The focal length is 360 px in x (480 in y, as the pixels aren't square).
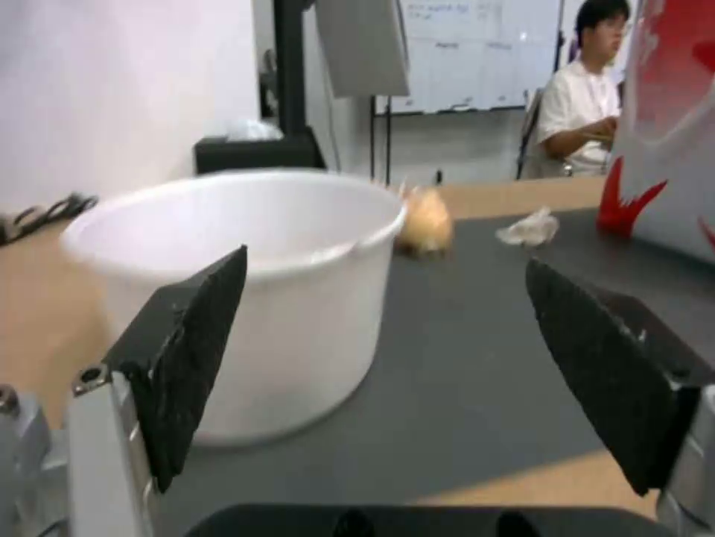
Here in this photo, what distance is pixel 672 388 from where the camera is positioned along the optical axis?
0.230ft

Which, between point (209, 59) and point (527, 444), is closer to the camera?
point (527, 444)

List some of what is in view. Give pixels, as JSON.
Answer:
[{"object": "bowl", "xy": [246, 291]}]

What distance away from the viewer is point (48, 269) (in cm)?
44.8

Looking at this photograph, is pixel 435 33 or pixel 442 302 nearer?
pixel 442 302

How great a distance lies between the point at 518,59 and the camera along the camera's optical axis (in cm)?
286.7

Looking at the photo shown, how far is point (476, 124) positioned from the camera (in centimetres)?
304.9

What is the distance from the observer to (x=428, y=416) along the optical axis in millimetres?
241

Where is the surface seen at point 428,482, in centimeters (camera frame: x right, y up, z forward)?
(4.1, -9.0, 20.1)

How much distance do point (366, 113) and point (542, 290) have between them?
2.881 meters

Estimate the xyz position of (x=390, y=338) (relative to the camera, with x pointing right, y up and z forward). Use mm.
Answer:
(30, -46, 314)

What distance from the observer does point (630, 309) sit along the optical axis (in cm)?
8.8

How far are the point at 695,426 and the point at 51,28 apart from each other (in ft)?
2.781

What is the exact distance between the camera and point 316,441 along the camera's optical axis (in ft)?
0.736

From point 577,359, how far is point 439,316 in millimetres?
246

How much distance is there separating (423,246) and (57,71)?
662 mm

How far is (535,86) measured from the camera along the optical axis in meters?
2.960

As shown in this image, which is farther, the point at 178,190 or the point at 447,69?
the point at 447,69
